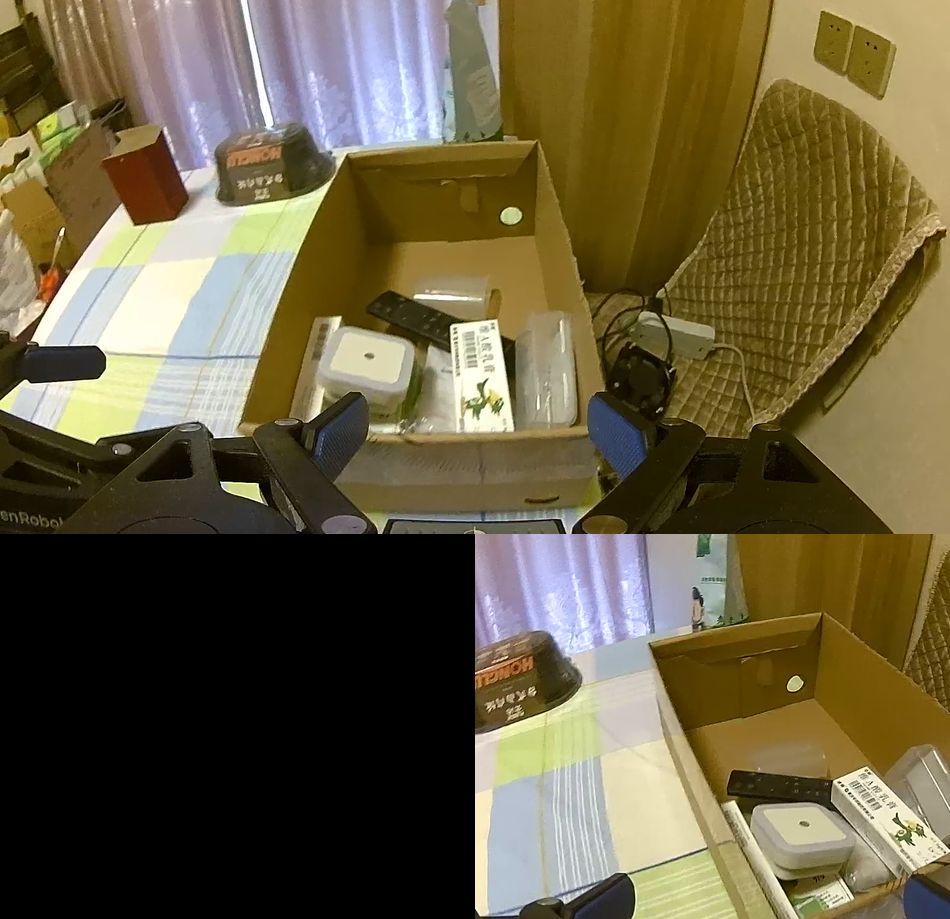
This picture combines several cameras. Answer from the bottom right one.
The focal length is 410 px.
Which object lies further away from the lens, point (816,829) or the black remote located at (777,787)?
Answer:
That's the black remote located at (777,787).
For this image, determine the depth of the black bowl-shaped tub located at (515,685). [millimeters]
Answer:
537 millimeters from the camera.
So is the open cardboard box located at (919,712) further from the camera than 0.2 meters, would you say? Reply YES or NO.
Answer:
YES
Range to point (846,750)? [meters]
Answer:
About 0.465 meters from the camera.
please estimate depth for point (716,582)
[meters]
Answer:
Around 0.529 meters.
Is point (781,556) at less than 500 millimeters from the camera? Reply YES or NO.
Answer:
NO
